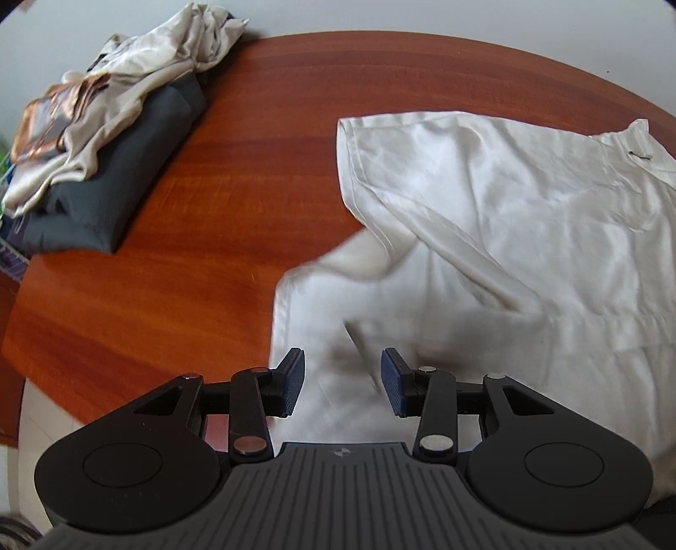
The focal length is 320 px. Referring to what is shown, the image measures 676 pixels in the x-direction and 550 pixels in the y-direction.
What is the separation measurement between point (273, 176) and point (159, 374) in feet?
0.697

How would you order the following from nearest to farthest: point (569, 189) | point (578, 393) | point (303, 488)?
point (303, 488), point (578, 393), point (569, 189)

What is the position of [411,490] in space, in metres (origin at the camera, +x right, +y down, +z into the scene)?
(0.012, 0.038, 0.047)

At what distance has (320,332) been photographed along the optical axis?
222 millimetres

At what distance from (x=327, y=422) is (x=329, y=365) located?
40 millimetres

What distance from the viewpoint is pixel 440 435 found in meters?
0.064

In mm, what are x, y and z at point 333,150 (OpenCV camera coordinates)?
(-12, -132, 306)

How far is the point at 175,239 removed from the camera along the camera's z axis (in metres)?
0.279

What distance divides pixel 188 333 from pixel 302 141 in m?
0.225

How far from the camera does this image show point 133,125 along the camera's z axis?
0.889ft

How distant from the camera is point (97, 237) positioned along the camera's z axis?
10.37 inches

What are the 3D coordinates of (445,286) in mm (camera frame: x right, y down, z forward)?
(74, 5, 225)

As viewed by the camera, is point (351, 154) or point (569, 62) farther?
point (569, 62)

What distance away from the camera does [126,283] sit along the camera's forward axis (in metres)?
0.263

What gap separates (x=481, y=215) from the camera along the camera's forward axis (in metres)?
0.253

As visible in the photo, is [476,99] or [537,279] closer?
[537,279]

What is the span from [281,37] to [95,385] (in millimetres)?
637

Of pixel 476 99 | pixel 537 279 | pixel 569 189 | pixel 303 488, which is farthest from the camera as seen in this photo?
pixel 476 99

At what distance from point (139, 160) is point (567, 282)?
0.442 meters

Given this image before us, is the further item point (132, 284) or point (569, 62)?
point (569, 62)

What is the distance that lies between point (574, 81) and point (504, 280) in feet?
1.555

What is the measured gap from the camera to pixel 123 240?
289 mm

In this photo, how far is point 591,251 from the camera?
0.753ft
